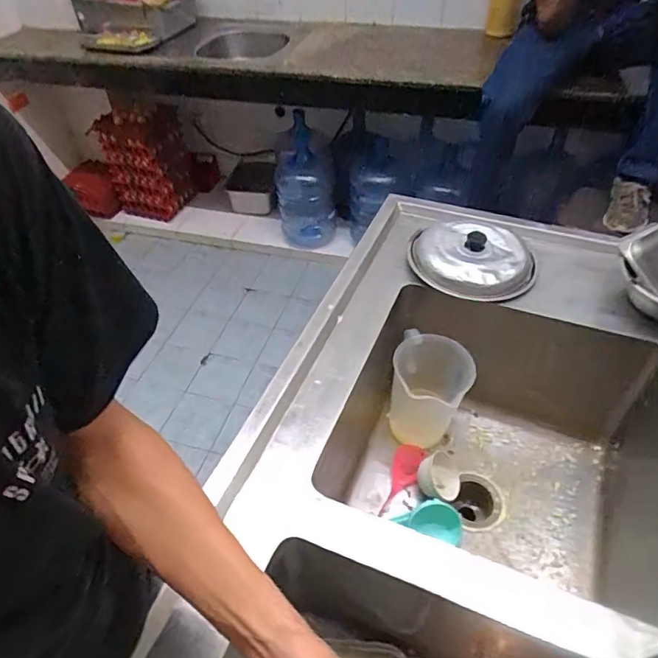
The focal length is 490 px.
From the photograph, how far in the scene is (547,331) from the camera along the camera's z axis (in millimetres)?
895

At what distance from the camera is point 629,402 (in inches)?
35.66

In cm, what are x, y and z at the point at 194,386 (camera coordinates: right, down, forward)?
(-50.9, 21.7, 186.9)

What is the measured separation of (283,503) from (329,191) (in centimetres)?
177.6

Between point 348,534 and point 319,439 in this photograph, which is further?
point 319,439

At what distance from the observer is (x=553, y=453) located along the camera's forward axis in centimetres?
99.9

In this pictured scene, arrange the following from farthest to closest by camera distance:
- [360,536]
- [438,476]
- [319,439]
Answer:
[438,476], [319,439], [360,536]

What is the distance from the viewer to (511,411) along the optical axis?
104.5cm

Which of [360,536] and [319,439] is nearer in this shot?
[360,536]

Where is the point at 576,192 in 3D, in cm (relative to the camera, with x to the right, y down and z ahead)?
(78.9, -43.5, 157.2)

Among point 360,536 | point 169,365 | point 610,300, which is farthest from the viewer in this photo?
point 169,365

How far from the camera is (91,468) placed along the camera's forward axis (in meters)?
0.40

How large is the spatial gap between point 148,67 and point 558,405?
2.04 metres

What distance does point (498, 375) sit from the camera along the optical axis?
40.21 inches

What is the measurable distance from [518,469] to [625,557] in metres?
0.22

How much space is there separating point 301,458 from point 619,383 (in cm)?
60.8

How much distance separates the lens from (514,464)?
99.1 centimetres

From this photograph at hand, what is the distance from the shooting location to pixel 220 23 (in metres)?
2.15

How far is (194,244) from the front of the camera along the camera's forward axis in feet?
8.00

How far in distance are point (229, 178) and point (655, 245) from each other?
6.759 feet

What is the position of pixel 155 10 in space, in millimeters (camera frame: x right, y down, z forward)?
(-716, -1310, 2041)

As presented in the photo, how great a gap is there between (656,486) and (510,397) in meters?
0.29

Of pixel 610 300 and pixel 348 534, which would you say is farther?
pixel 610 300
